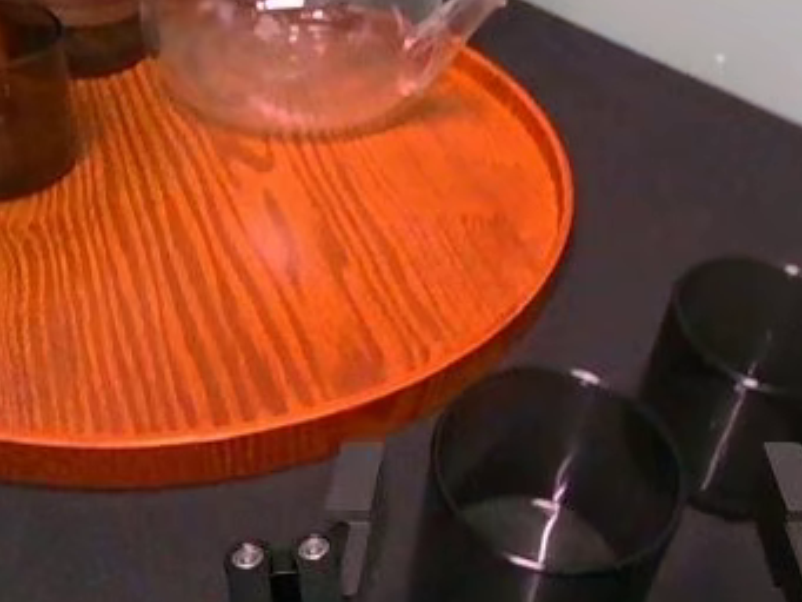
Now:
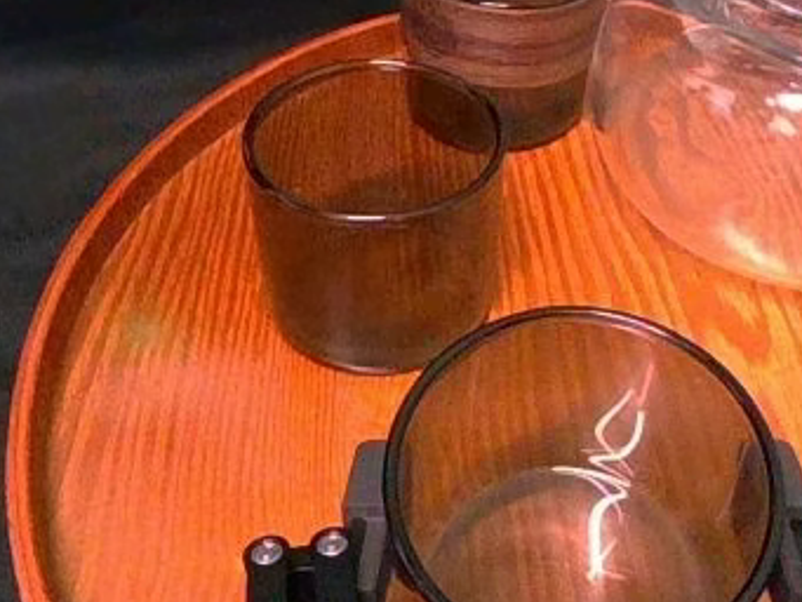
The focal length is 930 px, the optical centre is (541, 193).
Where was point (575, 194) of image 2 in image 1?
[141, 98]
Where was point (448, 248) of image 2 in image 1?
[30, 98]
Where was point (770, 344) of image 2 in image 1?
[275, 165]
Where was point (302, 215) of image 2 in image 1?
out of view
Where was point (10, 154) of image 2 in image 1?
out of view
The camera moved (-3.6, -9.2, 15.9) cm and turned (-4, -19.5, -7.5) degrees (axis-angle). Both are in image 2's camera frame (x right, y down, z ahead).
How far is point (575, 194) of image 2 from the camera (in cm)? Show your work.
Match in image 1: (141, 98)
Lens distortion: small
Corrected for the turn = (141, 98) rotated by (4, 19.5, 7.5) degrees = (495, 13)
Disparity in y = 13 - 194 = -181 px
Pixels from centre = 13 - 193 = -180 px
Depth = (focal length * move down - pixels from centre * move ahead) / disparity = (930 * (-9.2) - (-180) * 15.9) / (-181) = (-8556 - (-2862)) / (-181) = -5694 / (-181) = 31.5 cm
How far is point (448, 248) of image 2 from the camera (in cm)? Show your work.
Match in image 1: (30, 98)
Lens distortion: small
Corrected for the turn = (30, 98) rotated by (4, 19.5, 7.5) degrees = (403, 6)
Disparity in y = 6 - 248 = -242 px
Pixels from centre = 6 - 193 = -187 px
Depth = (focal length * move down - pixels from centre * move ahead) / disparity = (930 * (-9.2) - (-187) * 15.9) / (-242) = (-8556 - (-2973.3)) / (-242) = -5582.7 / (-242) = 23.1 cm
